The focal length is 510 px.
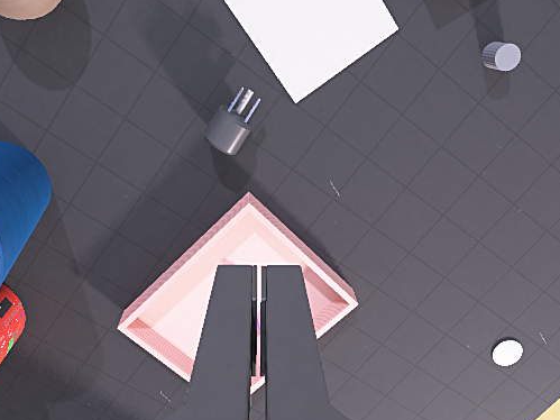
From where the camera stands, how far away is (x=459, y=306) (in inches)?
16.86

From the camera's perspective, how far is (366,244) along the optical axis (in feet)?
1.319

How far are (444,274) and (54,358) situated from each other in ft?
1.072

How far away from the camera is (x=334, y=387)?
17.72 inches

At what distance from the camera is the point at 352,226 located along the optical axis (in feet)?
1.298

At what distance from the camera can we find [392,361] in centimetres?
44.4

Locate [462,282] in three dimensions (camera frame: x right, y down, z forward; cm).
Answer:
(14.9, 5.9, 42.0)

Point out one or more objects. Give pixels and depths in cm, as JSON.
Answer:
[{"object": "tray", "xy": [191, 292], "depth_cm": 40.3}, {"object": "tile", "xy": [311, 12], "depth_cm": 33.6}, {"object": "cap", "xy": [501, 56], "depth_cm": 33.7}, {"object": "coin", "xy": [506, 352], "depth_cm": 44.6}, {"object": "charger", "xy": [230, 125], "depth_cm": 32.6}]

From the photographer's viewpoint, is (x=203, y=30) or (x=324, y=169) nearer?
(x=203, y=30)

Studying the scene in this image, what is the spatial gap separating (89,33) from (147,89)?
1.97 inches

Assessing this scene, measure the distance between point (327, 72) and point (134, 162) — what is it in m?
0.150

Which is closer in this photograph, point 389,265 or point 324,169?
point 324,169

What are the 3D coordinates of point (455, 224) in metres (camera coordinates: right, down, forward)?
(0.136, 0.011, 0.401)

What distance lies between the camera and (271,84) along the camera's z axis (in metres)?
0.353

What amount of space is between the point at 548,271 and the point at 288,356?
385mm

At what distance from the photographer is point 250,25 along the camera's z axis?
1.104 ft

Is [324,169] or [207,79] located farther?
[324,169]

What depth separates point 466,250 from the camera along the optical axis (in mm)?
410
